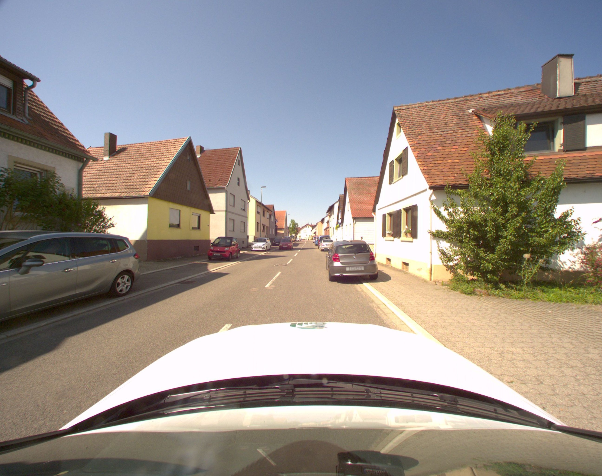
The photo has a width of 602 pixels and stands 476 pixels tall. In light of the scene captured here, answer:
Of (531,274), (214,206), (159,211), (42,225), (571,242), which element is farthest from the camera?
(214,206)

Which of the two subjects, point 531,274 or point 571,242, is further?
point 571,242

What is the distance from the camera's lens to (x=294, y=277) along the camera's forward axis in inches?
348

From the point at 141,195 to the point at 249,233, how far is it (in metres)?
23.6

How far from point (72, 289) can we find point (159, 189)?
32.8 feet

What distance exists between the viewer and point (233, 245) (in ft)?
49.9

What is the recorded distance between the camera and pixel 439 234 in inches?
296

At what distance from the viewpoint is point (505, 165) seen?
5.67m

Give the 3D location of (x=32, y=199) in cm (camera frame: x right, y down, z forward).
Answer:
(-739, -98, 610)

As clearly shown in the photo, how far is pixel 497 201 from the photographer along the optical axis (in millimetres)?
6226

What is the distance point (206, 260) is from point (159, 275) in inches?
214

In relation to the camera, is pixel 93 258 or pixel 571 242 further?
pixel 571 242

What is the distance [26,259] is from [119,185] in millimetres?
11638

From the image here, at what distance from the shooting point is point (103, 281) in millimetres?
5355

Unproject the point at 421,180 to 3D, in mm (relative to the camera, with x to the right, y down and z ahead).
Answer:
(4410, -2113, 8518)

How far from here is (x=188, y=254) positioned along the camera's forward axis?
53.2 feet

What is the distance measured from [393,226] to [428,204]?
3.57m

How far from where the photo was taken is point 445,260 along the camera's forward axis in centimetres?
725

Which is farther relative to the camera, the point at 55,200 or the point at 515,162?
the point at 55,200

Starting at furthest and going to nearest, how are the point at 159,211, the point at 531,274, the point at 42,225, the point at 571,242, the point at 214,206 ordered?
1. the point at 214,206
2. the point at 159,211
3. the point at 42,225
4. the point at 571,242
5. the point at 531,274

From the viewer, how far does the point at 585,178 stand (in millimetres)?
6176

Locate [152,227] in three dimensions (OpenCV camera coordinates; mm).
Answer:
(-8649, -520, 12781)

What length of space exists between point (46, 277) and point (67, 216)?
212 inches
